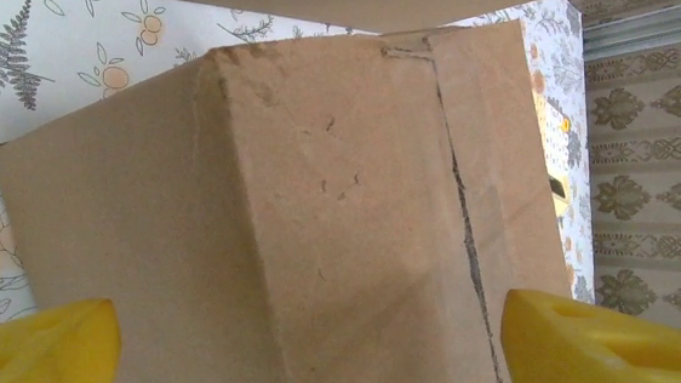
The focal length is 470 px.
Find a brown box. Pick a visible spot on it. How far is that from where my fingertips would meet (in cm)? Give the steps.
Where the fingertips would meet: at (306, 317), depth ≈ 9.4 cm
Brown box: at (308, 219), depth ≈ 8.6 cm
Forward = object depth - fingertip depth = 8.6 - 9.4 = -0.8 cm
Right of the fingertips ≈ 0.0 cm
Down from the fingertips ≈ -2.1 cm
Total distance = sqrt(forward^2 + right^2 + down^2) = sqrt((-0.8)^2 + 0.0^2 + (-2.1)^2) = 2.2 cm
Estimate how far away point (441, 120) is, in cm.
12.1
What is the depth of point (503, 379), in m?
0.13
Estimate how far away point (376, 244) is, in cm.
9.8
